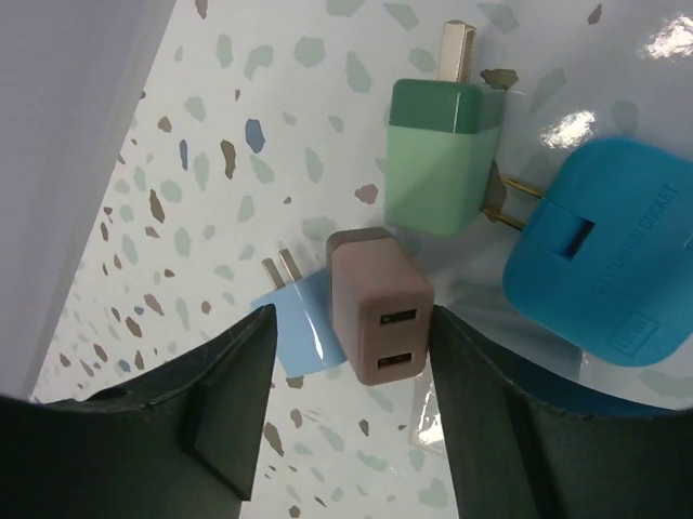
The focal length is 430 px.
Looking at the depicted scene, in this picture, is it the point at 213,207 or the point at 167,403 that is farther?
the point at 213,207

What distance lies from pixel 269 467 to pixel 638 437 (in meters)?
0.29

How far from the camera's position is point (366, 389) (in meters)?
0.22

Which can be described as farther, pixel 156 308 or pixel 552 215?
pixel 156 308

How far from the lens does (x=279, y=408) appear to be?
264 mm

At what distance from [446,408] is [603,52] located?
118 mm

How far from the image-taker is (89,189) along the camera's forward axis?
0.29 meters

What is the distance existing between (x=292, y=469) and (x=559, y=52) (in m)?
0.27

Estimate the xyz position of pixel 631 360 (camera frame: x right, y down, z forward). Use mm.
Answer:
(83, 28, 126)

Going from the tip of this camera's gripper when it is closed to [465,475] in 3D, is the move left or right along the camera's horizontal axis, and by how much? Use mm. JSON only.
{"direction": "right", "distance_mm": 27}

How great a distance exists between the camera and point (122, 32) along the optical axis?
227mm

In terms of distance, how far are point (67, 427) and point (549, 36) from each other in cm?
15.9

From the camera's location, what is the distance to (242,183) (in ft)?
0.73

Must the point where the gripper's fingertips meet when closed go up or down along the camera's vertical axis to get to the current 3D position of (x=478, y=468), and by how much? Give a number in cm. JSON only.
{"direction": "down", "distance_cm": 2.4}

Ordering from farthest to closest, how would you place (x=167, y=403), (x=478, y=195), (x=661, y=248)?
1. (x=478, y=195)
2. (x=661, y=248)
3. (x=167, y=403)

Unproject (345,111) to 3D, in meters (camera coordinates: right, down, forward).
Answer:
(-0.004, -0.065, 0.179)

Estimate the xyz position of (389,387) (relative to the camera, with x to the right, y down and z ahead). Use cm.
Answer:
(1.7, 6.1, 21.5)

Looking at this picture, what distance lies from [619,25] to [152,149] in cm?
23.3

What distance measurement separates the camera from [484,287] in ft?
0.57

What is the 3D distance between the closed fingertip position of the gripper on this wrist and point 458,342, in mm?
49

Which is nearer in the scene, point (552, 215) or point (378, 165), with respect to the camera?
point (552, 215)

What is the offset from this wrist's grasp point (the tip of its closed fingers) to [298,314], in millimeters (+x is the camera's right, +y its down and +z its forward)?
(-24, 4, 43)

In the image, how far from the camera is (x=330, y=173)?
0.630 ft

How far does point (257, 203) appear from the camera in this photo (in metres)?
0.22

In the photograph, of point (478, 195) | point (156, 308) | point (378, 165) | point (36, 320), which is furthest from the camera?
point (36, 320)

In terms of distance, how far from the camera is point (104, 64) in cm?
23.8

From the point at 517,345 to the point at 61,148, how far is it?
0.29 metres
